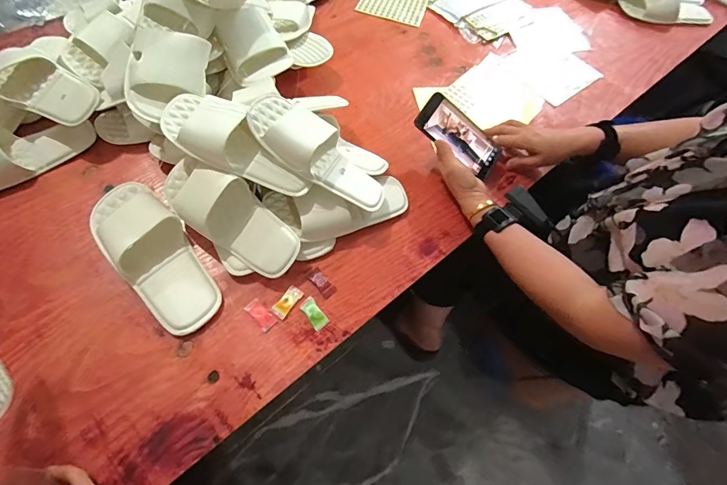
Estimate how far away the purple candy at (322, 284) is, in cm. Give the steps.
Opposite edges: (310, 271), (332, 295)
True span across the line of sight ≈ 4.8 cm
Span in pixels = √((332 − 310)² + (295 − 271)²) = 33 px
Focal length ≈ 370 px
Distance from the camera = focal length × true span ÷ span in pixels = 370 × 4.8 ÷ 33 = 53.8 cm
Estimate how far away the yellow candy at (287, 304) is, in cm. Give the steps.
Opposite edges: (299, 289), (275, 316)
True span across the line of sight ≈ 5.1 cm
Span in pixels = √((299 − 275)² + (316 − 289)²) = 36 px
Distance from the camera = focal length × true span ÷ span in pixels = 370 × 5.1 ÷ 36 = 52.4 cm
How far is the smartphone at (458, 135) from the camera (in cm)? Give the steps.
Opposite edges: (423, 105), (493, 166)
True span across the line of sight ≈ 15.8 cm
Span in pixels = √((493 − 423)² + (166 − 105)²) = 93 px
Distance from the camera = focal length × true span ÷ span in pixels = 370 × 15.8 ÷ 93 = 62.9 cm
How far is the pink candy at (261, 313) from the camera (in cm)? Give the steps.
Opposite edges: (250, 302), (272, 327)
True span across the line of sight ≈ 4.7 cm
Span in pixels = √((272 − 250)² + (327 − 302)²) = 33 px
Distance from the camera = focal length × true span ÷ span in pixels = 370 × 4.7 ÷ 33 = 52.7 cm
